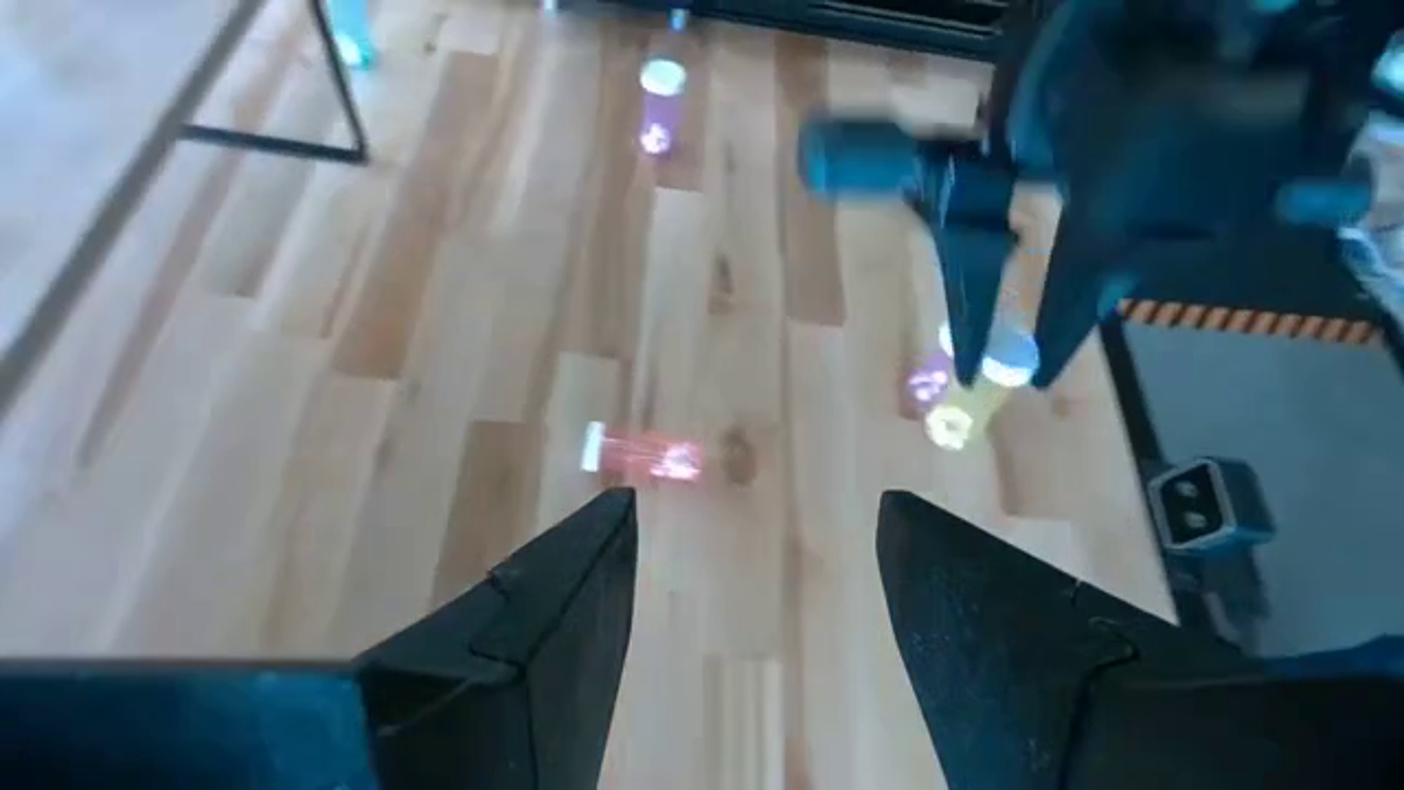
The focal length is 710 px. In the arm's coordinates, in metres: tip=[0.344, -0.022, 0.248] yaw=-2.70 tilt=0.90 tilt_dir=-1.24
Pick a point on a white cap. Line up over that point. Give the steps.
White cap: pixel (661, 75)
Going straight down, the gripper lands at: (655, 727)
Gap right in the image ≈ -0.016 m
Gap up in the image ≈ 0.379 m
Image right, in the arm's axes = (cos(yaw), sin(yaw)) = (cos(-2.70), sin(-2.70)) = (-0.904, -0.427)
Image up, in the arm's axes = (-sin(yaw), cos(yaw)) = (0.427, -0.904)
Move = gap right × image right + gap up × image up = -0.016 × (-0.904, -0.427) + 0.379 × (0.427, -0.904) = (0.176, -0.336) m
Target = tip + move = (0.344, -0.022) + (0.176, -0.336) = (0.520, -0.358) m
Length of the move = √(0.176² + (-0.336)²) = 0.379 m
Already lined up (within 0.02 m)? 0.379 ≥ 0.02, so no
